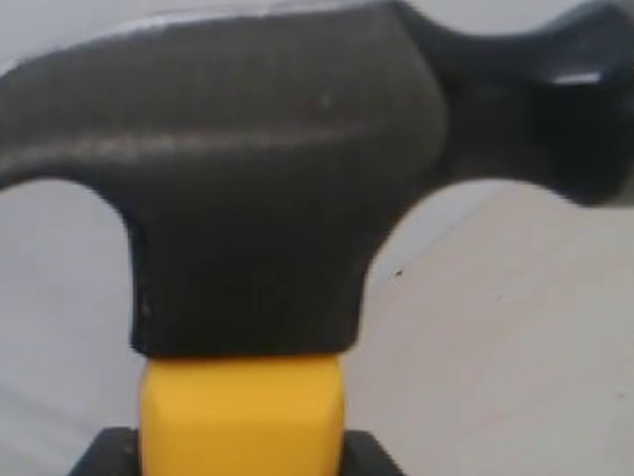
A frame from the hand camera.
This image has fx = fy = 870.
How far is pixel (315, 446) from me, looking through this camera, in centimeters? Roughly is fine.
About 9 centimeters.
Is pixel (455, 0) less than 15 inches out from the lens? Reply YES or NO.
NO.
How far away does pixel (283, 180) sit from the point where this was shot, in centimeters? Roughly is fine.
About 9 centimeters.
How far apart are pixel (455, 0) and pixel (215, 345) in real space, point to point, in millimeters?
About 437 millimeters.
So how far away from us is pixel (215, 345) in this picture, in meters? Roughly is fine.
About 0.09 meters.
